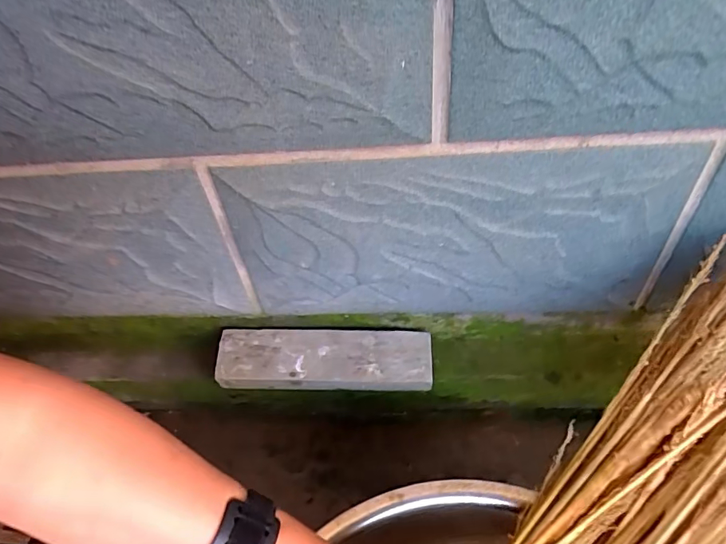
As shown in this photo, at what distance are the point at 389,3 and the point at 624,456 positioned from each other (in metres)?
0.341

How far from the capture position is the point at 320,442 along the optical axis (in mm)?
571

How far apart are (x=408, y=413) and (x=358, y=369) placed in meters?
0.120

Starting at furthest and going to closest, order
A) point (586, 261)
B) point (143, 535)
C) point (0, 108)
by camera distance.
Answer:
1. point (586, 261)
2. point (0, 108)
3. point (143, 535)

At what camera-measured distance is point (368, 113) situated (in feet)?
1.140

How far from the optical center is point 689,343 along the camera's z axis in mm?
352

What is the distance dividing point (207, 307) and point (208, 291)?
0.030m

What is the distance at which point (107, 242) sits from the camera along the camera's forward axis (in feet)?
1.521

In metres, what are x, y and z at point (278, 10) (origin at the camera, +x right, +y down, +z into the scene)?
(-0.054, -0.167, 0.298)

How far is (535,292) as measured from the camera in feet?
1.571

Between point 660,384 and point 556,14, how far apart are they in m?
0.266

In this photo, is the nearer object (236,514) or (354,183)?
(236,514)

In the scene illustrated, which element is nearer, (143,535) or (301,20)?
(143,535)

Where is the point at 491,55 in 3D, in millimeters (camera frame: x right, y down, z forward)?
(86, -145, 313)

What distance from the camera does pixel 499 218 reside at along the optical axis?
41.1cm

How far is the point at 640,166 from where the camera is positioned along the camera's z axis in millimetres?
368

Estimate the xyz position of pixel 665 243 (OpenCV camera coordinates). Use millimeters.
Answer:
(278, -26, 429)

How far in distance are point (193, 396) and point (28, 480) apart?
0.358 m

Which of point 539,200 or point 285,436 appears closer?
point 539,200

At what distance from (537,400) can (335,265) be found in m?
0.295

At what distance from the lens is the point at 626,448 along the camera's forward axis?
1.075 feet

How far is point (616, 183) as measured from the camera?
0.378 meters

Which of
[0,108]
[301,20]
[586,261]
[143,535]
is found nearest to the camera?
[143,535]
